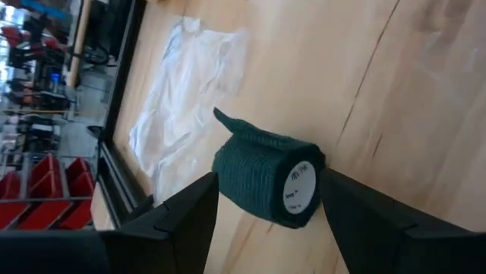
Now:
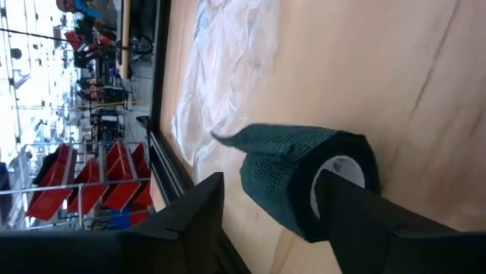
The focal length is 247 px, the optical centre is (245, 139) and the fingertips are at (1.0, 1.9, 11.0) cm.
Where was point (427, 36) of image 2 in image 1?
[351, 79]
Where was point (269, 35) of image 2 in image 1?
[236, 66]
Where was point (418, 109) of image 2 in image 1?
[344, 132]
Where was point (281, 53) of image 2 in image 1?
[245, 81]
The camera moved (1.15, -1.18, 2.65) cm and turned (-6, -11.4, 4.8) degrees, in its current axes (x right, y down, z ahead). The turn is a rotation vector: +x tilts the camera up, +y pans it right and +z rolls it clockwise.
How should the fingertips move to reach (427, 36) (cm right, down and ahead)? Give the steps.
Match in image 1: (351, 79)
Lens distortion: small, but the parallax is too slight for a reliable depth
Depth by eye ≈ 10.6 cm
Right of the camera = (x - centre x) * depth / focal length = (427 - 245) * 10.6 / 247 = 7.8 cm
Down from the camera = (y - centre y) * depth / focal length = (36 - 139) * 10.6 / 247 = -4.4 cm
Offset = (right, down, depth) - fingertips = (7.8, -4.4, 10.6) - (1.0, 1.9, 11.0) = (6.8, -6.3, -0.4) cm
Would the fingertips close on that exact spot? no
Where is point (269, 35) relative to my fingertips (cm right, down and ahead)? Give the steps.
Match in image 1: (236, 66)
Lens distortion: small
Corrected for the turn = (236, 66) rotated by (6, 11.4, -4.8) degrees = (279, 35)
Parallax in x = 279 - 269 = 10 px
Pixels from centre = 279 - 245 = 34 px
Depth = (focal length * move right - pixels from centre * move ahead) / parallax = (247 * 1.15 - 34 * 2.65) / 10 = (284.05 - 90.1) / 10 = 193.95 / 10 = 19.4 cm
Right of the camera = (x - centre x) * depth / focal length = (269 - 245) * 19.4 / 247 = 1.9 cm
Down from the camera = (y - centre y) * depth / focal length = (35 - 139) * 19.4 / 247 = -8.2 cm
Offset = (right, down, depth) - fingertips = (1.9, -8.2, 19.4) - (1.0, 1.9, 11.0) = (0.9, -10.1, 8.4) cm
Would the fingertips close on that exact spot? no
